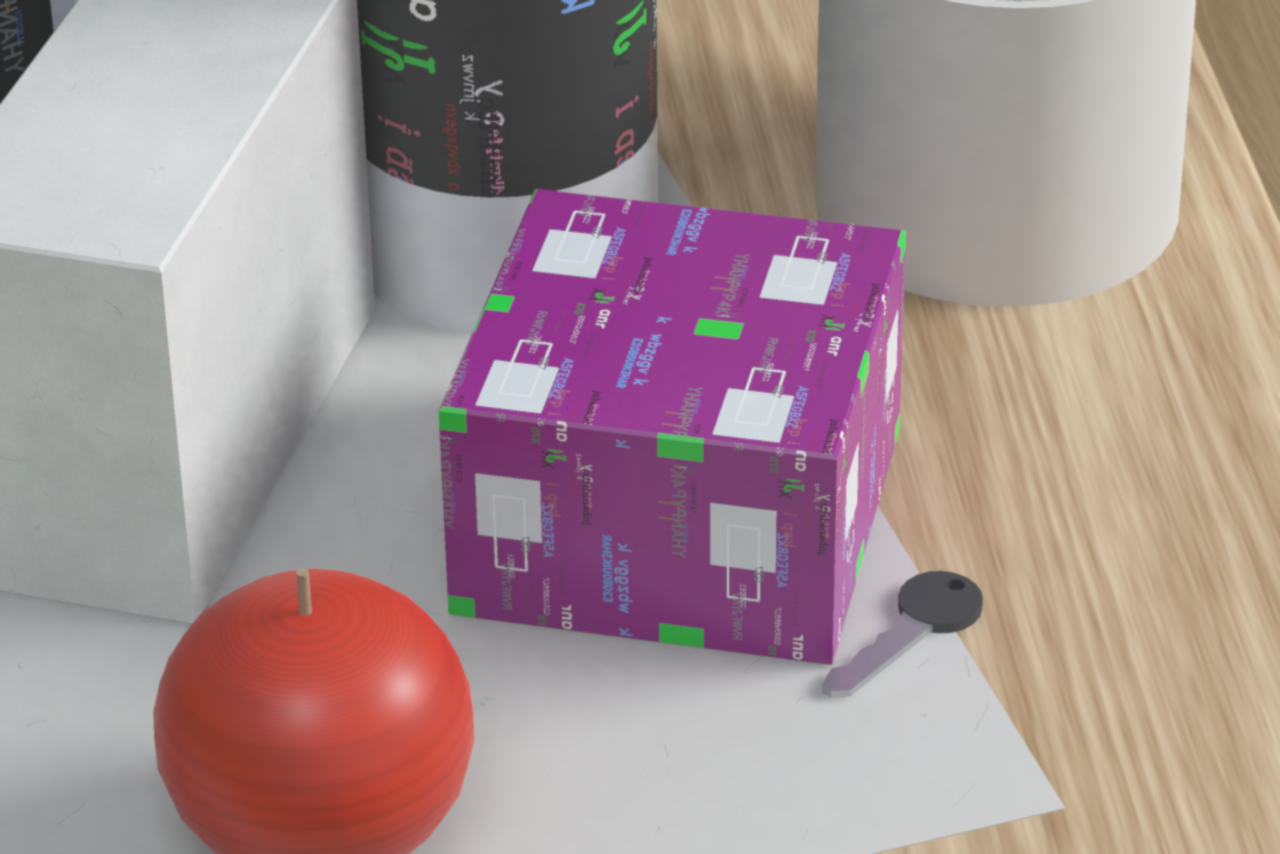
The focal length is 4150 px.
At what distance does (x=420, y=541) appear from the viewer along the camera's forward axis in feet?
3.09

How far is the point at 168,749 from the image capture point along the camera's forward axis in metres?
0.83

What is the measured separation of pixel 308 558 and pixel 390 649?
0.384 ft

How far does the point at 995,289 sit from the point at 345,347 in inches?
6.25

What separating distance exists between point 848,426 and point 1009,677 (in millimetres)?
68

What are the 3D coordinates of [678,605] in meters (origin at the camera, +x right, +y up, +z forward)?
(0.008, -0.039, 0.904)

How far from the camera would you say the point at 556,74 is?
96.6cm

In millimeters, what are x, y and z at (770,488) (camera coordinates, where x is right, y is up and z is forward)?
(28, -13, 880)

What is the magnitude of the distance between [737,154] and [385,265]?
11.1 centimetres

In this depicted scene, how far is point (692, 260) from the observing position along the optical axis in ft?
3.05

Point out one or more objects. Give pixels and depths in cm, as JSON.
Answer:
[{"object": "key", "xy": [916, 621], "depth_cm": 91.4}]

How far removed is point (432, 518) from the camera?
0.95 metres

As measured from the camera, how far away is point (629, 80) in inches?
38.71

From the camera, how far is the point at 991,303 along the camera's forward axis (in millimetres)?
1015

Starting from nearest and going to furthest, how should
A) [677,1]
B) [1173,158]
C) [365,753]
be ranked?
[365,753] → [1173,158] → [677,1]

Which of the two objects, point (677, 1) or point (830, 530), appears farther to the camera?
point (677, 1)

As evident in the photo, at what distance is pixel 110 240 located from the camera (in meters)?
0.87

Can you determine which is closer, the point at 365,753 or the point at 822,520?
the point at 365,753
